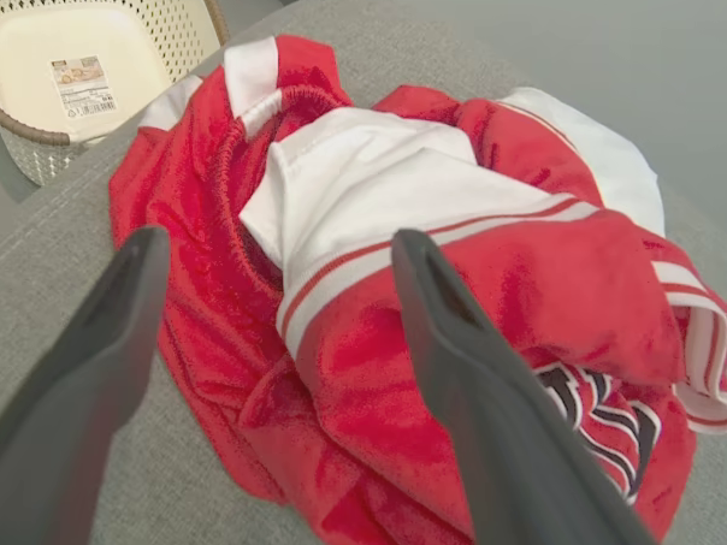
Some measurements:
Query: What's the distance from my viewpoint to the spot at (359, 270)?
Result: 6.6 in.
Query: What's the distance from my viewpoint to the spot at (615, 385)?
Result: 8.6 in.
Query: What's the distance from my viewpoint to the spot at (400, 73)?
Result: 13.5 in.
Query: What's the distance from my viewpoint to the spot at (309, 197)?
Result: 7.8 in.
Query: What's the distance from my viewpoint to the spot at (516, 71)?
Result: 15.8 in.
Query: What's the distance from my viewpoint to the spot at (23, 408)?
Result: 2.7 in.
